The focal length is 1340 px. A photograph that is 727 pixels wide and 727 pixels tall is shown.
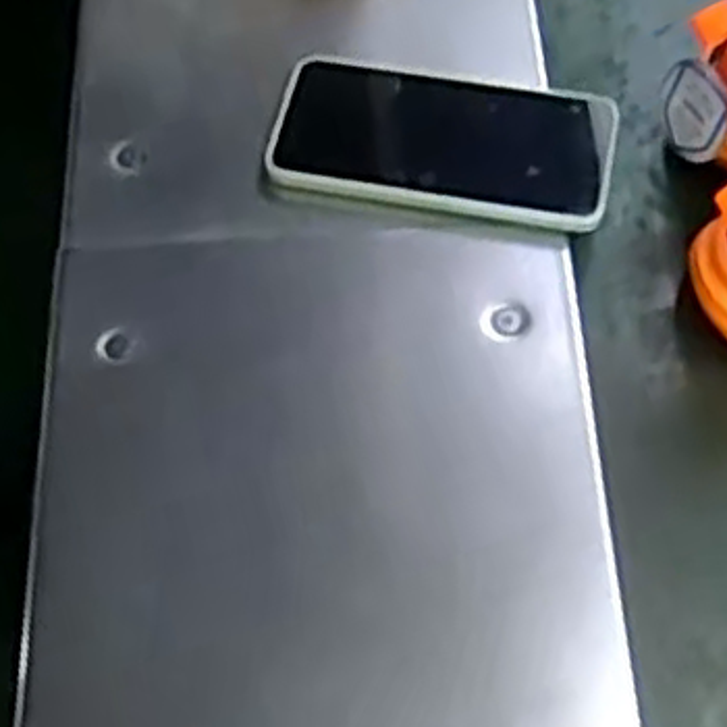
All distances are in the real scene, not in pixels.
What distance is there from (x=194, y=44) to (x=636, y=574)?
1.133 feet

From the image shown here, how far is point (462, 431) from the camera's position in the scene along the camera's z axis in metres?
0.58

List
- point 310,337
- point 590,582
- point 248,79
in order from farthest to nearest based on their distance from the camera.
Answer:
point 248,79
point 310,337
point 590,582

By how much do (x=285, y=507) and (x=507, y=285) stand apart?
142 mm

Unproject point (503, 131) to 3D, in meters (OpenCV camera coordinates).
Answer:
(0.067, -0.111, 0.634)

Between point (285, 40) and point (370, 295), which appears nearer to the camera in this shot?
point (370, 295)

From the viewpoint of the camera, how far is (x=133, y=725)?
1.736ft

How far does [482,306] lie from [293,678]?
0.595 feet

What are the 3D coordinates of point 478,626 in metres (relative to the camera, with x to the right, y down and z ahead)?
(0.047, 0.105, 0.545)

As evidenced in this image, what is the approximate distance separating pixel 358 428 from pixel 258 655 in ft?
0.34

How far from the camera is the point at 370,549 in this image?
1.847 ft

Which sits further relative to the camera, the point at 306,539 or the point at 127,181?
the point at 127,181

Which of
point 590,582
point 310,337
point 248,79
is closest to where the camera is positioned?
point 590,582

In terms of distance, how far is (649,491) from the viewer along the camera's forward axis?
581 mm

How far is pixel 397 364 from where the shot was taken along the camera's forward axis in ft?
1.96

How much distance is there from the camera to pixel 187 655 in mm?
543

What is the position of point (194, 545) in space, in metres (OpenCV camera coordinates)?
(-0.069, 0.074, 0.564)

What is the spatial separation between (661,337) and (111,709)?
28.7 centimetres

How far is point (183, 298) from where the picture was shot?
0.62m

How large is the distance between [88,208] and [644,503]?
0.29 metres

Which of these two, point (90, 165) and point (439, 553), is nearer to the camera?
point (439, 553)

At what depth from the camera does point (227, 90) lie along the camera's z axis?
0.67 m

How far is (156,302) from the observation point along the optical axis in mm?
620
